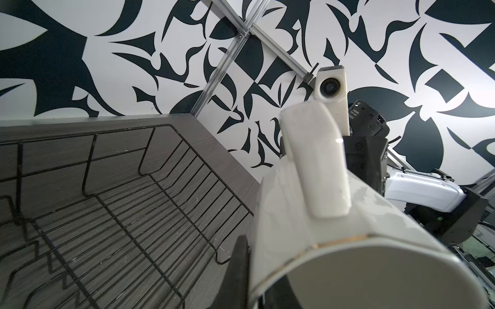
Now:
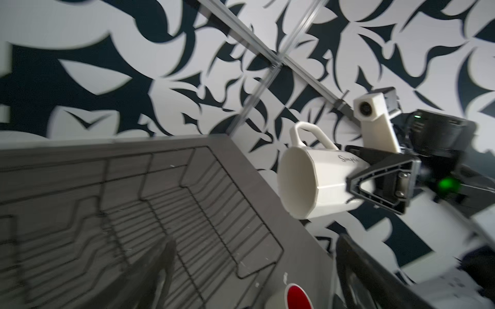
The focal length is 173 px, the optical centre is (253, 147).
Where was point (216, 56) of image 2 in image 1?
[173, 15]
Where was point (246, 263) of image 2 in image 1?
[225, 247]
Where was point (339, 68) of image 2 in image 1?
[308, 40]
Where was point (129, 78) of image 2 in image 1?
[45, 31]
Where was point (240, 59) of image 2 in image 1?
[202, 23]
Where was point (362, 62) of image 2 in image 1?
[330, 35]
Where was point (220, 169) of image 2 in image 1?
[188, 151]
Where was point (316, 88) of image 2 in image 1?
[285, 61]
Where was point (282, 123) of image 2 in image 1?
[252, 100]
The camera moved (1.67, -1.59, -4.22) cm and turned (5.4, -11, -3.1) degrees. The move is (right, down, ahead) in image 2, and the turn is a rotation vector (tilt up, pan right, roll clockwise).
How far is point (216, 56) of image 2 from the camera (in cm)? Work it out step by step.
Same point in image 1: (173, 15)
Lens distortion: small, but non-square pixels can throw off triangulation
Depth by eye ≈ 56.6 cm
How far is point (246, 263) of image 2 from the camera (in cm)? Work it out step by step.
Same point in image 1: (225, 247)
Lens distortion: small, but non-square pixels can throw off triangulation
Depth by eye ≈ 45.7 cm
